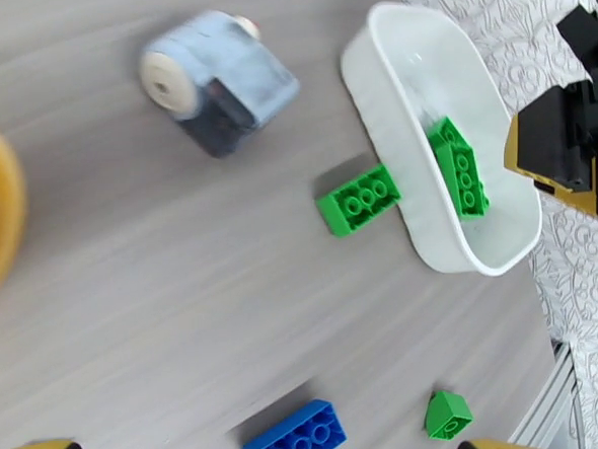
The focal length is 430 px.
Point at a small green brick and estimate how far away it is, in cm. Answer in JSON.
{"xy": [360, 200], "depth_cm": 30.1}
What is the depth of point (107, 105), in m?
0.253
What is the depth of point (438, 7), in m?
0.419
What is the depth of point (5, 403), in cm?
20.3
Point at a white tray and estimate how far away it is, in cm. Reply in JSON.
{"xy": [414, 70], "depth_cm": 38.8}
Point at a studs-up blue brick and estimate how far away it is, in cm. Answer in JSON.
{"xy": [306, 436], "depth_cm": 26.1}
